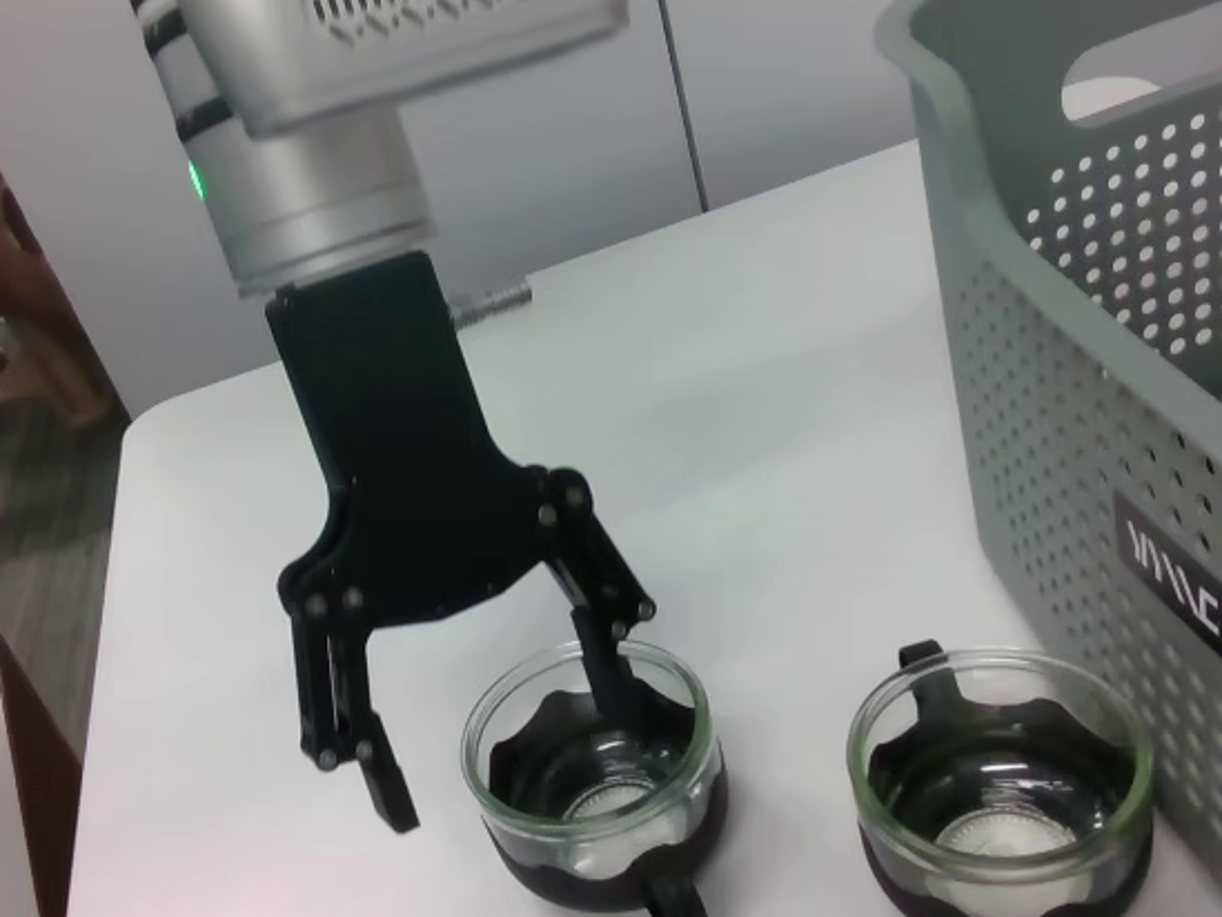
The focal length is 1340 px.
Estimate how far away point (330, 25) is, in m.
0.293
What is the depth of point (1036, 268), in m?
0.327
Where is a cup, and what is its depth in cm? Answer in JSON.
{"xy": [602, 775], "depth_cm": 43.3}
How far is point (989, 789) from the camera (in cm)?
38.7
